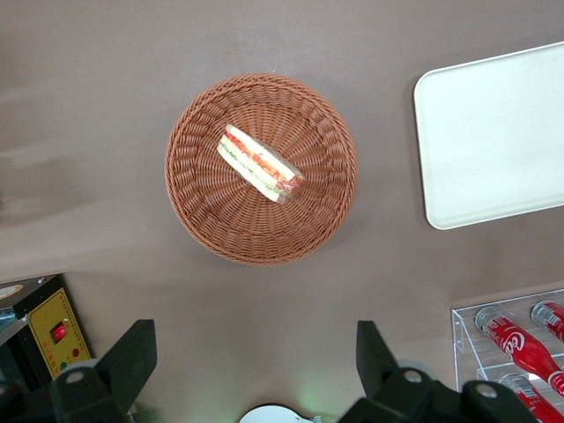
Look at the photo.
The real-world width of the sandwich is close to 0.055 meters.
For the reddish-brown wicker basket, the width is 0.290 meters.
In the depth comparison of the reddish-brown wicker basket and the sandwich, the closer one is the sandwich.
